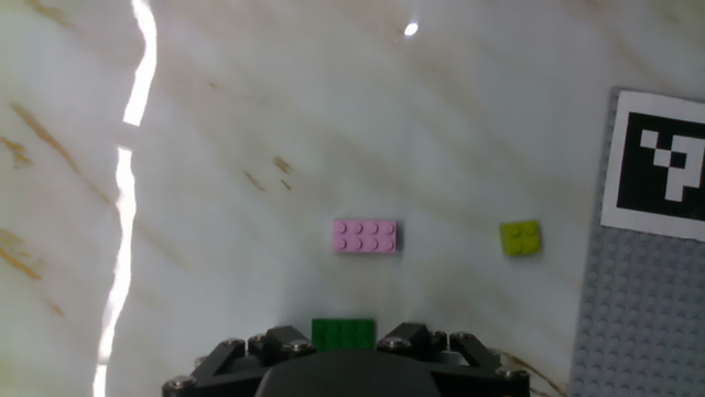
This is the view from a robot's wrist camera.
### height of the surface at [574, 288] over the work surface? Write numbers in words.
Zero inches.

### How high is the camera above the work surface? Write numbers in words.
Ten inches.

